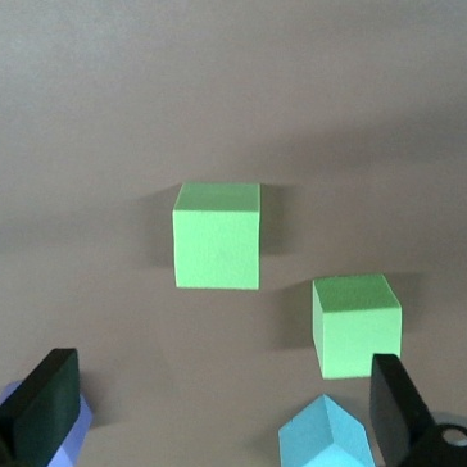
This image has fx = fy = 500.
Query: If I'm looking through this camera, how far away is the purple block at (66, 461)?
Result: It's about 16.2 inches away.
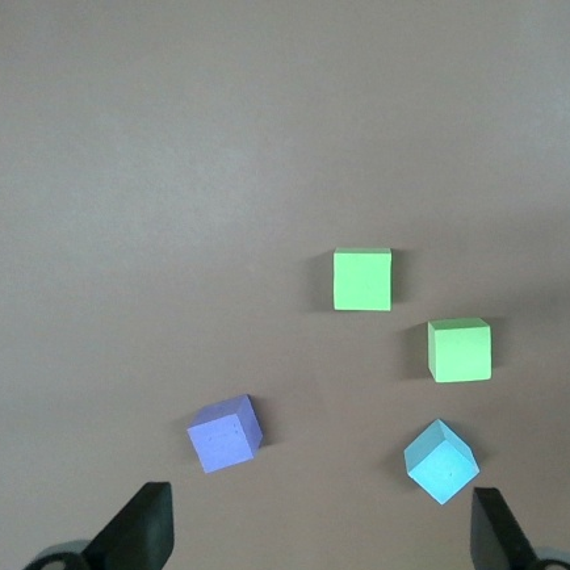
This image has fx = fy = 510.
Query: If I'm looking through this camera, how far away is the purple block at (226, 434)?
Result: It's about 22.7 inches away.
